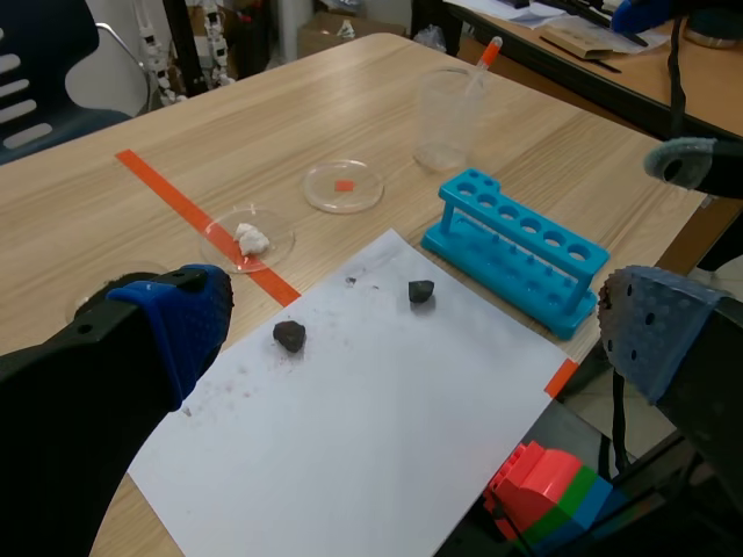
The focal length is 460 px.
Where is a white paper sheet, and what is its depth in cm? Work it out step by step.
Pixel: (383, 406)
Edges: (233, 346), (460, 519)
Span in pixels = sqrt((460 - 233)^2 + (519 - 346)^2) = 285 px
True span: about 21.1 cm
Distance = focal length * true span / span in pixels = 460 * 21.1 / 285 = 34.1 cm
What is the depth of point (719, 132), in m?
0.668
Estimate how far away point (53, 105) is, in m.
1.087
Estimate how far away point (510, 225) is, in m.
0.372
